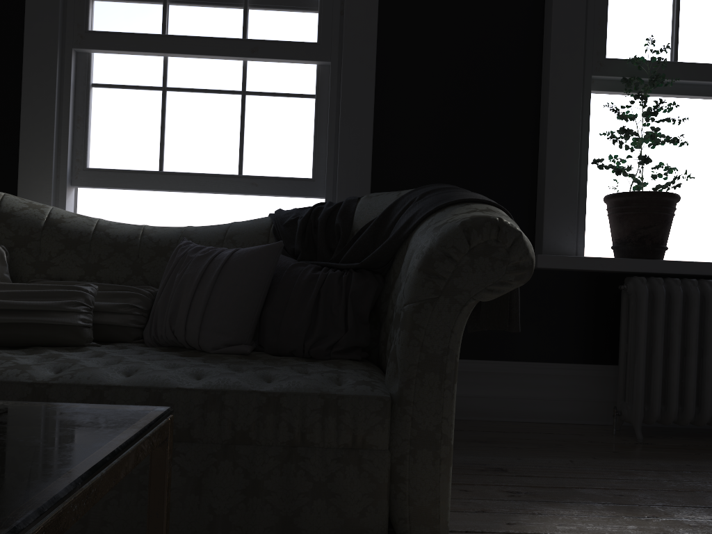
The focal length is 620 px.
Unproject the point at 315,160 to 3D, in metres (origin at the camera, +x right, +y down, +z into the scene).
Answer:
(-0.22, -0.65, 3.34)

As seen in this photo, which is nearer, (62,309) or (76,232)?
(62,309)

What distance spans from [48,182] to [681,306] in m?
3.29

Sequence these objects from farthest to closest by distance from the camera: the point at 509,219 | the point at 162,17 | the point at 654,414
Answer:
the point at 162,17 > the point at 654,414 > the point at 509,219

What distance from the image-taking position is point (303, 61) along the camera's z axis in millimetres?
3299

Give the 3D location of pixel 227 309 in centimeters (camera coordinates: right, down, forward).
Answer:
(-48, 11, 228)

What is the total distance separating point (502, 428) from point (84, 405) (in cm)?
272

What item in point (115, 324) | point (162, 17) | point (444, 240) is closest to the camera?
point (444, 240)

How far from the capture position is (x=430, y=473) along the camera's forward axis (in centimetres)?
173

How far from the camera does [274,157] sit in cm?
336

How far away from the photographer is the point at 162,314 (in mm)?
2382

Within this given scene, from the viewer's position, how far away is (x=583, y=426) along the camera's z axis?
334 cm

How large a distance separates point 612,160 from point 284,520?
2681 mm

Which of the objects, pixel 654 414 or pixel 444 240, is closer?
pixel 444 240

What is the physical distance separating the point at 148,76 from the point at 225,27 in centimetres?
49

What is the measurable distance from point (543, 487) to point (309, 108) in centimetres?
222

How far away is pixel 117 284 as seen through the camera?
2655mm

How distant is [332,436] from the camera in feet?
5.69

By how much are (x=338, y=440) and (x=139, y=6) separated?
269 cm

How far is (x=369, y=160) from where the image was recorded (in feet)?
10.7

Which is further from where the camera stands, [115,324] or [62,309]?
[115,324]

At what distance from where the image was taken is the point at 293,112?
11.0 feet

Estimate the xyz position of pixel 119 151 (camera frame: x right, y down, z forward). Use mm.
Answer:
(-1278, -694, 3338)
